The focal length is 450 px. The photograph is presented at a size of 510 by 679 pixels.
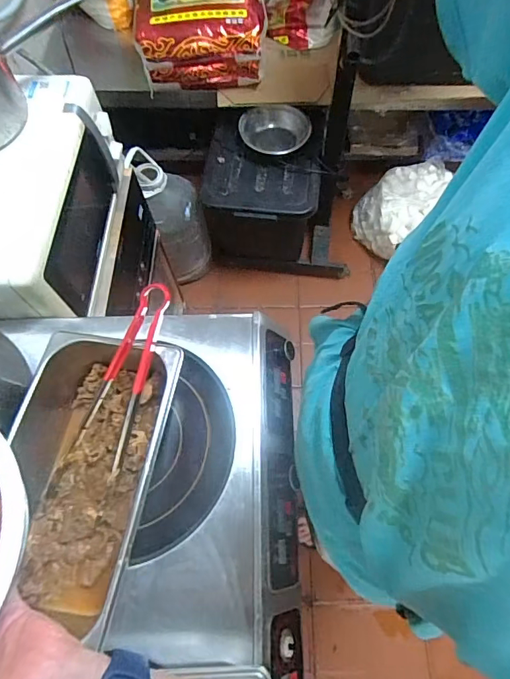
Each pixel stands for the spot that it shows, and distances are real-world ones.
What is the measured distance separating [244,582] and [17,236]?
1.831 ft

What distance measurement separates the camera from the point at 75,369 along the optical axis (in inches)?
25.14

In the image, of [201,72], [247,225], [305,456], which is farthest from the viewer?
[247,225]

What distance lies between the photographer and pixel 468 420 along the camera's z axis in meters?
0.25

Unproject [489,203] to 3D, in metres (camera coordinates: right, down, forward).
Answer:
(0.134, -0.079, 0.239)

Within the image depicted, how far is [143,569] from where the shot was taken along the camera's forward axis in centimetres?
58.5

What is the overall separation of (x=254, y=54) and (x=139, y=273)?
0.71 metres

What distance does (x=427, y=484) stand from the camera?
0.30 m

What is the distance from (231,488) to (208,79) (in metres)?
1.19

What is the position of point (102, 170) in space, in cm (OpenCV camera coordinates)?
(-29.9, -33.9, 86.5)

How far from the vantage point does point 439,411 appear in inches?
10.67

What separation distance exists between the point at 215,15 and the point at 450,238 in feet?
4.05

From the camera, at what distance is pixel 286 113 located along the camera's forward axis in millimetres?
1340

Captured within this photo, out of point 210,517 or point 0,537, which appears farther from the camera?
point 210,517

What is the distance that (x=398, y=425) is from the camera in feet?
0.97

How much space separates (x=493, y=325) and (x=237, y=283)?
1.45 meters

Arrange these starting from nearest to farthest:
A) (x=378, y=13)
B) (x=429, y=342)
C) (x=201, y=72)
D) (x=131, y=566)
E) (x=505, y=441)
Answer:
(x=505, y=441) → (x=429, y=342) → (x=131, y=566) → (x=378, y=13) → (x=201, y=72)

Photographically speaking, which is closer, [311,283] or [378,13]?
[378,13]

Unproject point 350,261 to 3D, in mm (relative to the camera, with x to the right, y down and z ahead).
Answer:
(359, -299, 1622)

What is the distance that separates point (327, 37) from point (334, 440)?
1467 mm

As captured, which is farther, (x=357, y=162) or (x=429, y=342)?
(x=357, y=162)

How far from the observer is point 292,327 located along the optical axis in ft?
5.28

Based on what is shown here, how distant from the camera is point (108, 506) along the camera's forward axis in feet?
1.95
